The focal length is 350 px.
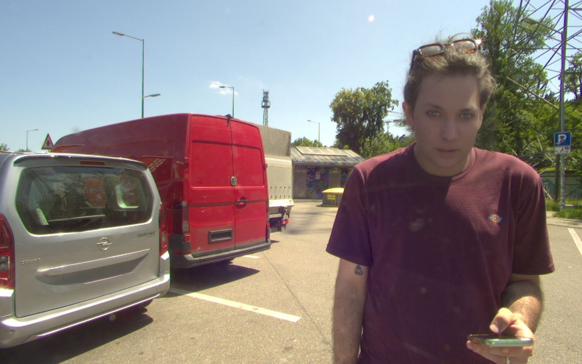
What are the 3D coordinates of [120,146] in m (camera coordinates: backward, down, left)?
(-5.87, -0.58, 3.01)

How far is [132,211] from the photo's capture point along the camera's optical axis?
3.65 meters

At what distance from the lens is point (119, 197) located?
13.9ft

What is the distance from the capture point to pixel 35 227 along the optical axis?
284cm

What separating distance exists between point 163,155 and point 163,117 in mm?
567

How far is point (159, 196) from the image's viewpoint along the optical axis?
399 centimetres

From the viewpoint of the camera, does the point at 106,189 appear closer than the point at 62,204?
No

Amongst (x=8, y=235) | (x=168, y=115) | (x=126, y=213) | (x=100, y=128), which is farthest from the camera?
(x=100, y=128)

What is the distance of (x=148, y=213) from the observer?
3.82 metres

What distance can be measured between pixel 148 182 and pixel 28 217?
4.10ft

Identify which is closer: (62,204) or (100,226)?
(62,204)

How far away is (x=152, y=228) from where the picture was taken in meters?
3.77

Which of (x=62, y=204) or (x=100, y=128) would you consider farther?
(x=100, y=128)

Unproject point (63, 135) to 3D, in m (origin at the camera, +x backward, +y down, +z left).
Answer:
(-7.19, -0.92, 4.87)

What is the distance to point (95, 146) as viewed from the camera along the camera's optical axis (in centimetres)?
638

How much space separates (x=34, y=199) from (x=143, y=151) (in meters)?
2.49

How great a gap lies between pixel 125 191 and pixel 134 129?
2.40 m

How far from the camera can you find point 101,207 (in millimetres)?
3316

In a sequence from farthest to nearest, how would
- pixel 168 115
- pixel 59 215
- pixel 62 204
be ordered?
pixel 168 115 → pixel 59 215 → pixel 62 204

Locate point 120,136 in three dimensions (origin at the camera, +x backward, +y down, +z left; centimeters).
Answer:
(-591, -74, 303)

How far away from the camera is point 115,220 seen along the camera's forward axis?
3.45 meters

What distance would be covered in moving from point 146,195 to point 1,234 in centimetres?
138

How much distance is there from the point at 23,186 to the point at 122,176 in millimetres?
896
